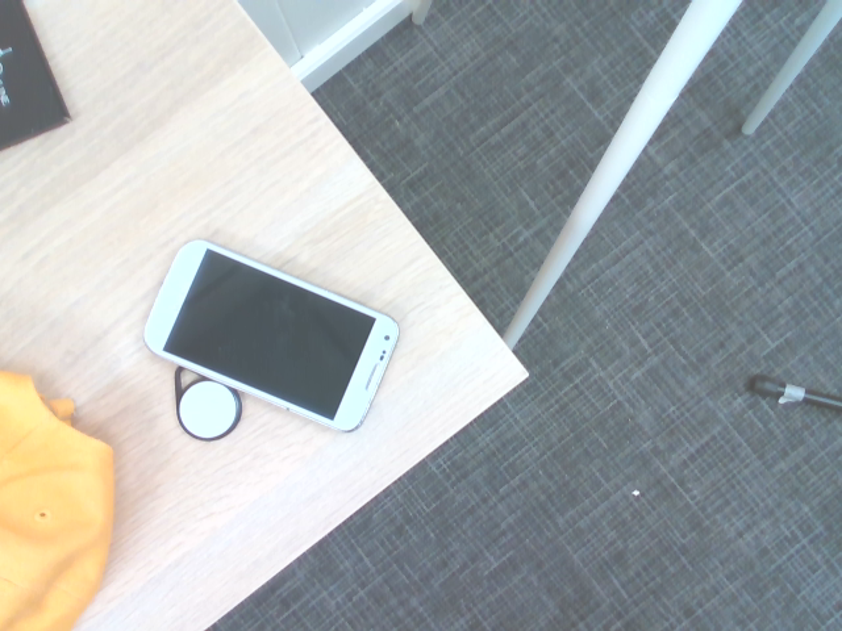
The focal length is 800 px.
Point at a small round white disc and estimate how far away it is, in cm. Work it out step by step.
Pixel: (208, 408)
Endpoints: (176, 398), (238, 423)
Size in pixels = sqrt((238 - 176)**2 + (423 - 398)**2) = 67 px
Actual size ~ 3.7 cm
Distance = focal length * actual size / size in pixels = 800 * 3.7 / 67 = 44.2 cm
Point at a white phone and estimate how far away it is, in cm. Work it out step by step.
Pixel: (269, 331)
Endpoints: (159, 289), (380, 381)
Size in pixels = sqrt((380 - 159)**2 + (381 - 289)**2) = 239 px
Actual size ~ 13.0 cm
Distance = focal length * actual size / size in pixels = 800 * 13.0 / 239 = 43.5 cm
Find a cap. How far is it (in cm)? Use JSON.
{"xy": [48, 512], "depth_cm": 37.7}
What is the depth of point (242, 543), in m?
0.43
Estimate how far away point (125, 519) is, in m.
0.43
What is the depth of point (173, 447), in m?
0.43
